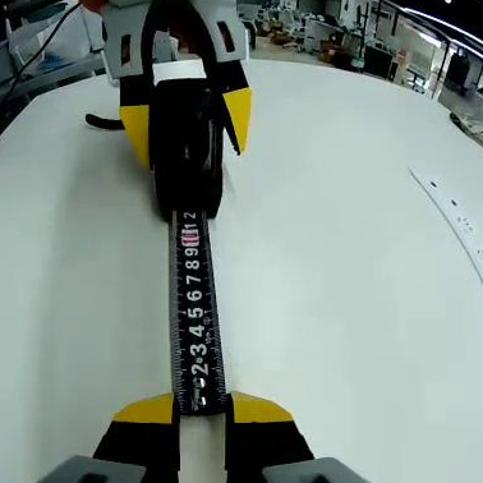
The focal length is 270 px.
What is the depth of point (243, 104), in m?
0.157
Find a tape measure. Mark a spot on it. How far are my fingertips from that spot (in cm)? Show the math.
Where the fingertips would meet: pixel (213, 392), depth ~ 12.5 cm
Tape measure: pixel (198, 381), depth ~ 11.7 cm
Ahead = object depth - fingertip depth = 11.7 - 12.5 = -0.8 cm
Right of the fingertips ~ -0.7 cm
Down from the fingertips ~ -1.0 cm
Straight-line distance = sqrt(ahead**2 + right**2 + down**2) = sqrt((-0.8)**2 + (-0.7)**2 + (-1.0)**2) = 1.5 cm
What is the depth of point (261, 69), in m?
0.416
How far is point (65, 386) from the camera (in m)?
0.127
